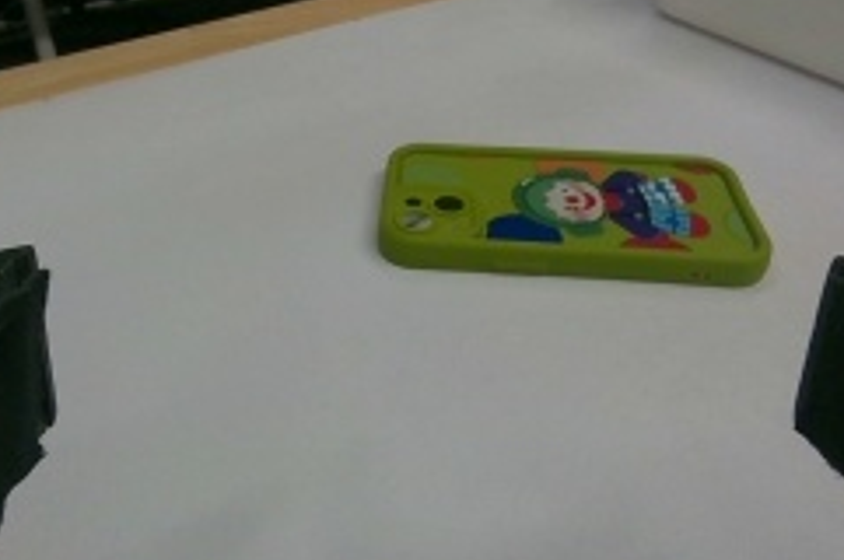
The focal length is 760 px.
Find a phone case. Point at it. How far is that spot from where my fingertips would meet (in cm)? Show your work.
Where the fingertips would meet: at (423, 296), depth ≈ 11.2 cm
Phone case: at (492, 208), depth ≈ 31.0 cm
Ahead = object depth − fingertip depth = 31.0 − 11.2 = 19.8 cm
Right of the fingertips ≈ 4.7 cm
Down from the fingertips ≈ -2.4 cm
Total distance = √(ahead² + right² + down²) = √(19.8² + 4.7² + (-2.4)²) = 20.5 cm
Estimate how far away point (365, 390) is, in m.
0.25
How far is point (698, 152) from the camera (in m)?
0.36
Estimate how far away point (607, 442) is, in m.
0.23
